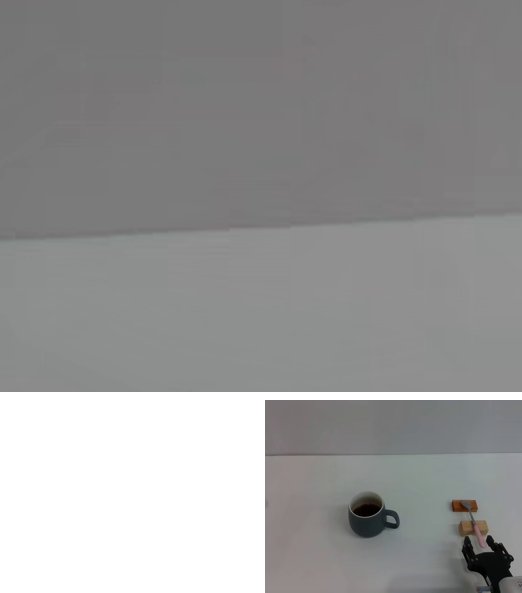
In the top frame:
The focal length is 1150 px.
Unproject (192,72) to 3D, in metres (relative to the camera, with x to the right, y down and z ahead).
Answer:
(-0.030, -0.054, 0.503)

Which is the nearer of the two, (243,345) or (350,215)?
(243,345)

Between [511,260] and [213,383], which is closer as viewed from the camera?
[213,383]

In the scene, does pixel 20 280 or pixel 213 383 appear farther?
pixel 20 280

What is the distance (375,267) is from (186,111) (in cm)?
10.7

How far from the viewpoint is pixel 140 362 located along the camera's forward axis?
413mm

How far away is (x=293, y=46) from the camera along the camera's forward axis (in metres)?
0.50

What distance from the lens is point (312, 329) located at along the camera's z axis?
0.43 m

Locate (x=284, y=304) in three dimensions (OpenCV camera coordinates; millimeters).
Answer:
(9, 42, 455)

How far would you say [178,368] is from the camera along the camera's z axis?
408mm

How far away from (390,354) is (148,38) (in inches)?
6.95

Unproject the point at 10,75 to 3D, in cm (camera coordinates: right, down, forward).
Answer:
(-11.0, -5.3, 49.9)

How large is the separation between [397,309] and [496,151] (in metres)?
0.11

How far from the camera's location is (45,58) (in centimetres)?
49.7

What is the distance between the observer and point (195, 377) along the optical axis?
401 mm

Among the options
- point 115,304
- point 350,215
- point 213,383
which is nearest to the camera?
point 213,383

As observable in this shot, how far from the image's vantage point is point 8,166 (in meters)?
0.52

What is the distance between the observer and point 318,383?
0.40m

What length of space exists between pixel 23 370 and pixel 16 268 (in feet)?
0.31

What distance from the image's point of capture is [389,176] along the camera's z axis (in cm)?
52.7

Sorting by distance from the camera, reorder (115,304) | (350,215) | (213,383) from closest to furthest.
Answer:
(213,383), (115,304), (350,215)

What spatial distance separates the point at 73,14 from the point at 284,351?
0.18 metres

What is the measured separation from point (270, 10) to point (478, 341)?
16.7cm
